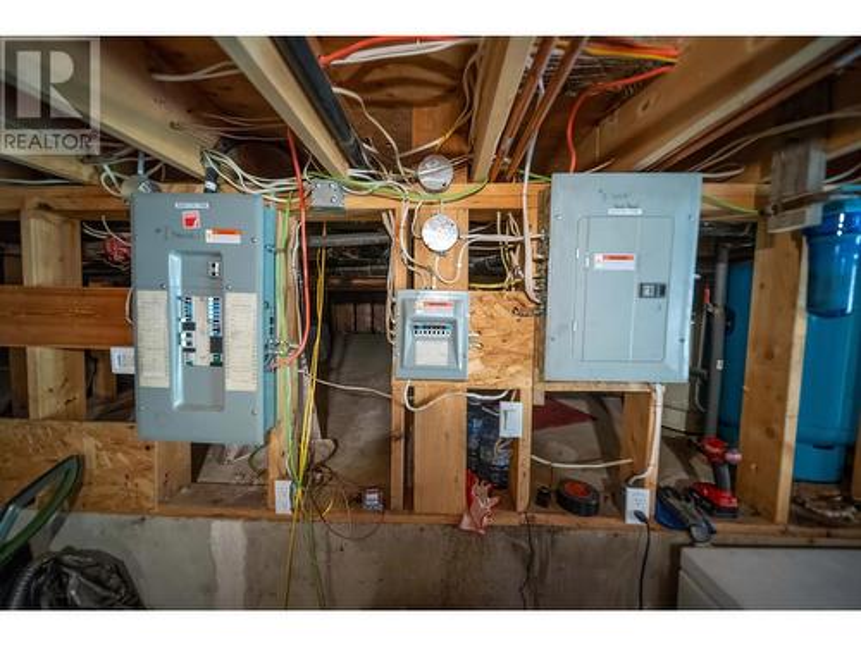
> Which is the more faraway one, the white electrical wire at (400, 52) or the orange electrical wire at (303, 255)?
orange electrical wire
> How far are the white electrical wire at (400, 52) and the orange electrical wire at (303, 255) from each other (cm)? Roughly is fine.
70
